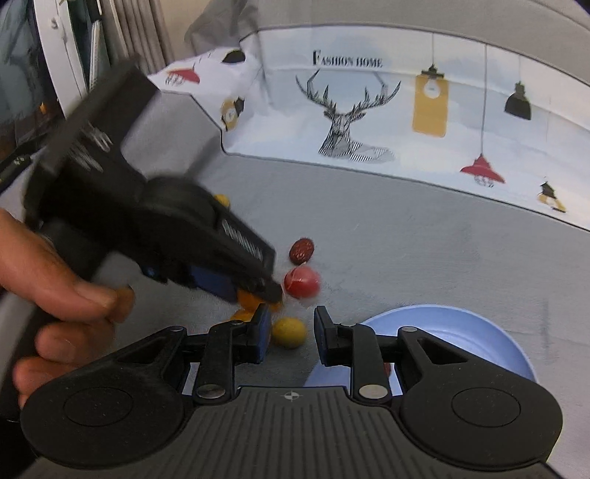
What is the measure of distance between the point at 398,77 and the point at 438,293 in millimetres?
381

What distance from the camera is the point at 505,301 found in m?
0.216

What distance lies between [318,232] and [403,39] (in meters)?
0.381

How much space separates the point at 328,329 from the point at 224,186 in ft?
1.115

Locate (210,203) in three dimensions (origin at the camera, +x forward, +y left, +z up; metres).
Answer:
(0.124, 0.039, 0.021)

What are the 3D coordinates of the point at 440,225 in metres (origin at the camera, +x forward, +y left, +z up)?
(0.300, -0.177, 0.027)

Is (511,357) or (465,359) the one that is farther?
(511,357)

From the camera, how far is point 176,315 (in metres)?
0.255

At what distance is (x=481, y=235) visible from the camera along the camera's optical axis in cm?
27.9

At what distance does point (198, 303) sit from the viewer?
0.263 meters

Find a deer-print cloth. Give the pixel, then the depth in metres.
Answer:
(368, 122), 0.438 metres

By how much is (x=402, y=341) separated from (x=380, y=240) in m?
0.223

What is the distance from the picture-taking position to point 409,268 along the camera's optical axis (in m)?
0.266

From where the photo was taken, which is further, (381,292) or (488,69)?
(488,69)

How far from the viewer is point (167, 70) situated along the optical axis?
0.393 m

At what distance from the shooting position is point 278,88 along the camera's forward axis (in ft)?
1.589

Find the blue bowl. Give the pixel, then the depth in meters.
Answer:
(460, 331), 0.196 meters

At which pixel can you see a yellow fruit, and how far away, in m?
[290, 331], 0.217 m

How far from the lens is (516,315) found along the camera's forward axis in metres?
0.202

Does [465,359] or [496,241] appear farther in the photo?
[496,241]
